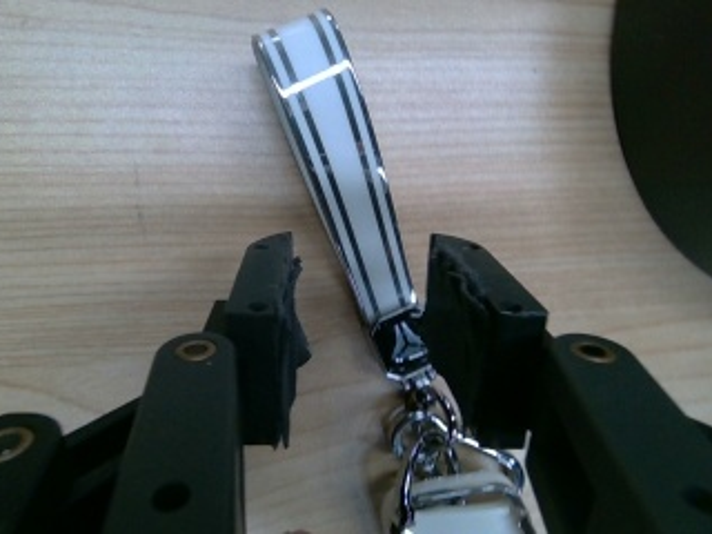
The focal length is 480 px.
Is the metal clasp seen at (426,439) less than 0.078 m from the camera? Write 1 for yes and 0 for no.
0

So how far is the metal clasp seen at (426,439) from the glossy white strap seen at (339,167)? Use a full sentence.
The real-world distance between the metal clasp seen at (426,439) and the glossy white strap seen at (339,167) is approximately 0.076 m.

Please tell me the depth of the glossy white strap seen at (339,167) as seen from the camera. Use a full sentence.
Seen from the camera, the glossy white strap seen at (339,167) lies at a depth of 0.105 m.

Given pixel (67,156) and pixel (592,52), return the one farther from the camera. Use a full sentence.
Of pixel (67,156) and pixel (592,52), the camera is farther from pixel (592,52).

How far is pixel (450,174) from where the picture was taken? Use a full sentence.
Along the camera's viewing axis, pixel (450,174) is 0.129 m out.

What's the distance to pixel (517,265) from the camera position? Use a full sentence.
Measured from the camera, pixel (517,265) is 0.137 m away.

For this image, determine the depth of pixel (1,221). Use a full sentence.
Pixel (1,221) appears at a camera distance of 0.109 m.

